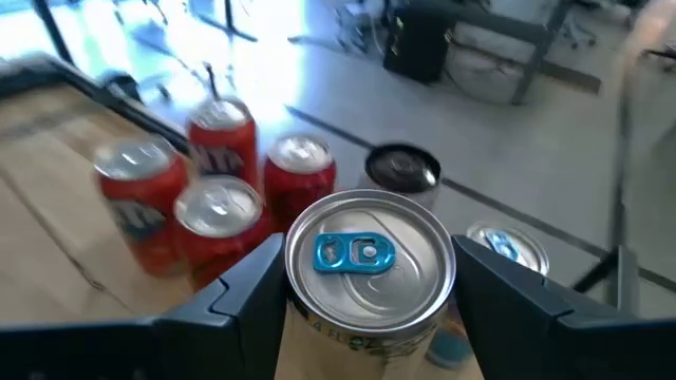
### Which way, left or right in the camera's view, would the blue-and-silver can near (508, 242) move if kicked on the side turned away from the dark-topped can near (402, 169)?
left

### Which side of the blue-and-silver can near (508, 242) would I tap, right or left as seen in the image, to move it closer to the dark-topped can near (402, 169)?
right

